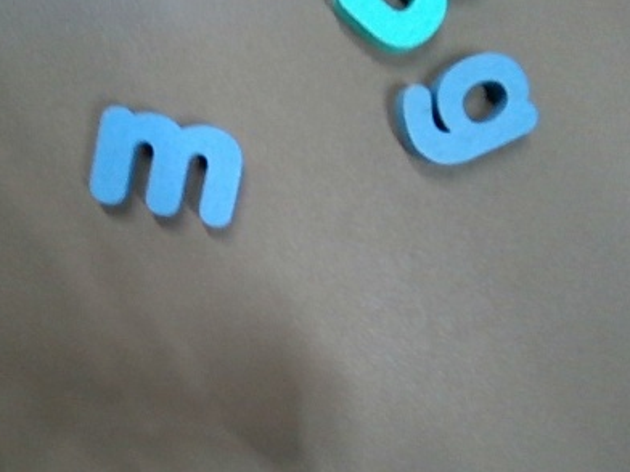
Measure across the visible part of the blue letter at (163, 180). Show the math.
Actual span: about 2.3 cm
Edge pixels: (157, 213), (176, 124)
Span in pixels = sqrt((176 - 157)^2 + (213 - 124)^2) = 91 px
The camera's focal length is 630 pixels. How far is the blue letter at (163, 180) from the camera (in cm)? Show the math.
Depth = focal length * actual span / span in pixels = 630 * 2.3 / 91 = 15.9 cm
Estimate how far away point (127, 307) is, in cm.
16.9
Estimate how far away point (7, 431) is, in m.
0.17
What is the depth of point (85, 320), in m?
0.17
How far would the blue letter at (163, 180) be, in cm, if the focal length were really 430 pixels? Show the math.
Depth = focal length * actual span / span in pixels = 430 * 2.3 / 91 = 10.9 cm
